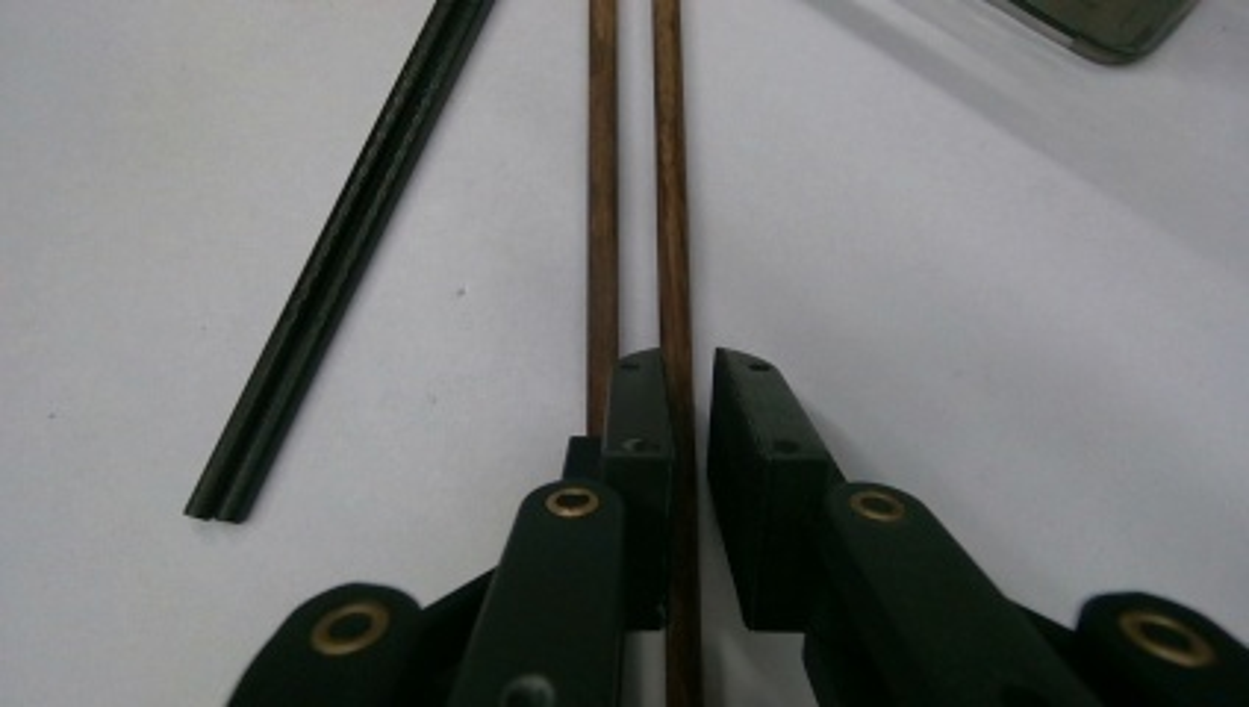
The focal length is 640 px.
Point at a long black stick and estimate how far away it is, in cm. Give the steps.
Location: (263, 416)
Endpoints: (317, 247), (364, 270)
Apparent size = sqrt((364 - 317)^2 + (270 - 247)^2) = 52 px
Physical size: about 1.0 cm
Distance = focal length * physical size / apparent size = 640 * 1.0 / 52 = 12.3 cm
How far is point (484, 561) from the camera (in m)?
0.10
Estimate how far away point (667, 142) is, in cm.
13.3
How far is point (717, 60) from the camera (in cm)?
14.3
